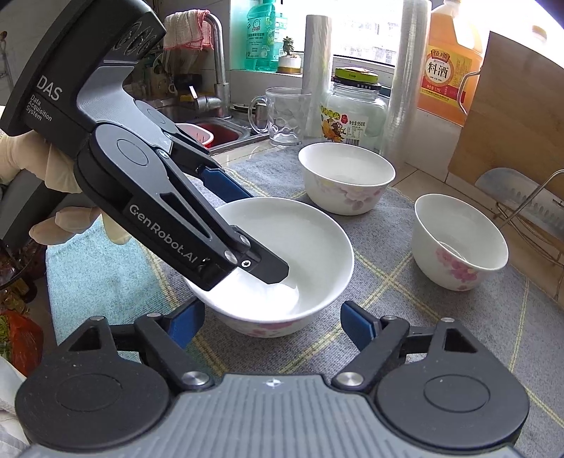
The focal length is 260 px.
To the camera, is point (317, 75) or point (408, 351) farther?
point (317, 75)

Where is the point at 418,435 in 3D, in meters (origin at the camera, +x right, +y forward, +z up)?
(0.028, 0.034, -0.037)

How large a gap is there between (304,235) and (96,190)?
0.14 metres

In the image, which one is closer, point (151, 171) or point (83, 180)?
point (83, 180)

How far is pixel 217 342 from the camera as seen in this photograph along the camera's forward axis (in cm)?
17.1

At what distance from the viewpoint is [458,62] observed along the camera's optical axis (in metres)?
0.26

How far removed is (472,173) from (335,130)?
0.23 meters

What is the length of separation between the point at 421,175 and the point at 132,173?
17.51 inches

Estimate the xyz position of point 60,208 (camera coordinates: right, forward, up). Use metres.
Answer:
(-0.123, 0.115, 0.019)

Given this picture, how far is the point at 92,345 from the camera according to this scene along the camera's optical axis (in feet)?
0.23

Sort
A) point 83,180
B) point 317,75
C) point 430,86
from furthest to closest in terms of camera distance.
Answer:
1. point 317,75
2. point 430,86
3. point 83,180

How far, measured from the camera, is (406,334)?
8.1cm

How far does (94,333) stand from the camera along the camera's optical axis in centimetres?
7.2

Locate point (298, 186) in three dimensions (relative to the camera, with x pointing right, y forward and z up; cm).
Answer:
(3.3, 32.9, 6.9)

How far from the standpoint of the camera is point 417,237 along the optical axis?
0.684 feet

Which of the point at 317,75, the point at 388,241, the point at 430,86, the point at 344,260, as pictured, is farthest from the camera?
the point at 317,75

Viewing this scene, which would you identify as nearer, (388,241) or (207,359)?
(207,359)

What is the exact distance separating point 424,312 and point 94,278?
0.989 ft

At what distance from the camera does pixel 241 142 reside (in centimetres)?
43.6

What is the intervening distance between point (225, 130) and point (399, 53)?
388mm

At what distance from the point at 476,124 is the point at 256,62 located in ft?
1.98

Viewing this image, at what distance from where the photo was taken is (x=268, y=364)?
6.38 inches

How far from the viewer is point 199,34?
449mm
